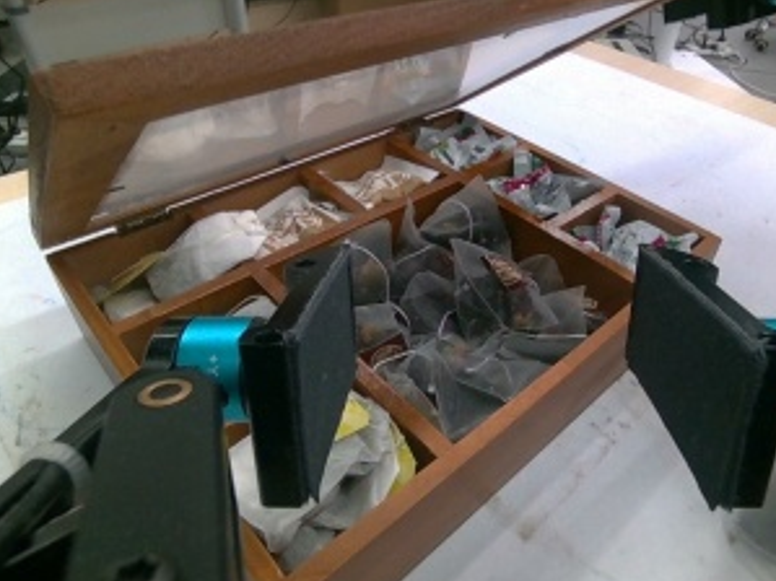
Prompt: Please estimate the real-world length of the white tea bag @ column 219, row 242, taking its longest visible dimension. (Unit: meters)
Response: 0.055 m

